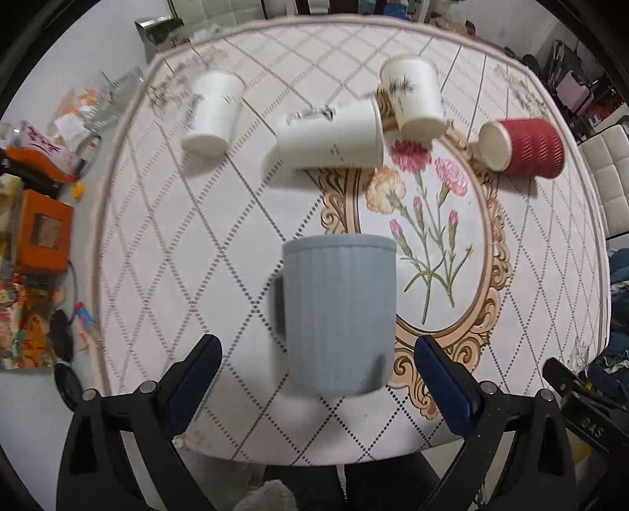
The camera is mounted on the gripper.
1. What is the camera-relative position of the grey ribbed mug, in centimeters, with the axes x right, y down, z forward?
[1.3, 0.7, 13.9]
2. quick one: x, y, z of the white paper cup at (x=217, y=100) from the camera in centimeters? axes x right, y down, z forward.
[-10.2, -17.2, 19.1]
